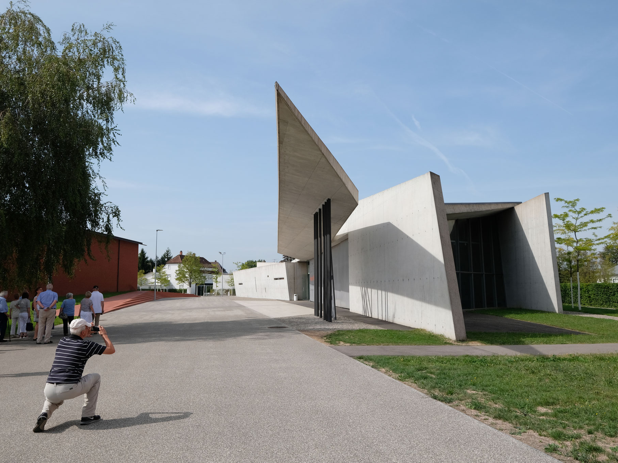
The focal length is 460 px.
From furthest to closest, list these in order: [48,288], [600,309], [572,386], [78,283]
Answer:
[78,283]
[600,309]
[48,288]
[572,386]

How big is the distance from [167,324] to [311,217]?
31.4 ft

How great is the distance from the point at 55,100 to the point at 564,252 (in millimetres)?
29824

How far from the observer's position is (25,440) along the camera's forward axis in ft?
15.0

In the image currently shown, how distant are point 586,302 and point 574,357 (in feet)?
81.4

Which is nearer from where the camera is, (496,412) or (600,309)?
(496,412)

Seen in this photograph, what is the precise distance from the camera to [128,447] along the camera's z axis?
4.34 metres

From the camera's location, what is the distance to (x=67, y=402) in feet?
20.5

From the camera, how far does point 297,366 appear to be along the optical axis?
8827mm

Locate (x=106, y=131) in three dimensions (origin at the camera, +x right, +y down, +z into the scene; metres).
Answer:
(-6.82, -3.36, 15.39)

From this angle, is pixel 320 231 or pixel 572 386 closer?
pixel 572 386

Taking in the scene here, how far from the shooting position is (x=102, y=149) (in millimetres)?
15417

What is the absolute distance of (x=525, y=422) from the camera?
5155 mm

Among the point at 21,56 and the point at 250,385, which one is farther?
the point at 21,56

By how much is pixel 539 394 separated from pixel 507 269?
22.1 m

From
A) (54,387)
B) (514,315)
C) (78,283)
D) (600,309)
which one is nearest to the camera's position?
(54,387)

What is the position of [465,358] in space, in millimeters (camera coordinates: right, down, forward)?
(3375, 2728, 9861)

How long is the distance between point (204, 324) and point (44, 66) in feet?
34.9

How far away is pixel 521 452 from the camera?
4.24 meters

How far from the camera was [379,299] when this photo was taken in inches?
832

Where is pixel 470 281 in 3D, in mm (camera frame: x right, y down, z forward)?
(9165, 2836, 25996)

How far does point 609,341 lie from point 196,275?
71379mm

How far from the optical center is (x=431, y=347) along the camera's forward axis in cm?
1167
